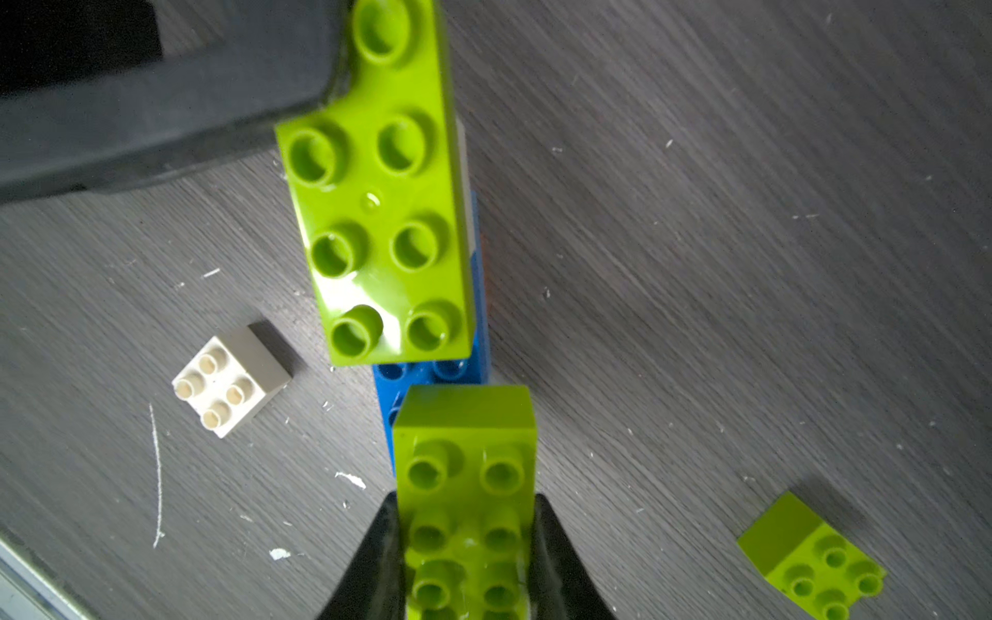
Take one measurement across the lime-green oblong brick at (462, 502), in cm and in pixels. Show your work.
Real size ≈ 2.9 cm
Endpoints: (398, 502), (535, 502)
Apparent size = 535 − 398 = 137 px
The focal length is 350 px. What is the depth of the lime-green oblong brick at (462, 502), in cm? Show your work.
Distance from the camera = focal length × real size / apparent size = 350 × 2.9 / 137 = 7.4 cm
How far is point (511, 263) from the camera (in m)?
0.15
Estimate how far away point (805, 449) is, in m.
0.15
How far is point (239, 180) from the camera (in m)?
0.15
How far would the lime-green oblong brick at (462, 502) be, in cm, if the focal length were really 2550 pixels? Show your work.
Distance from the camera = focal length × real size / apparent size = 2550 × 2.9 / 137 = 54.0 cm
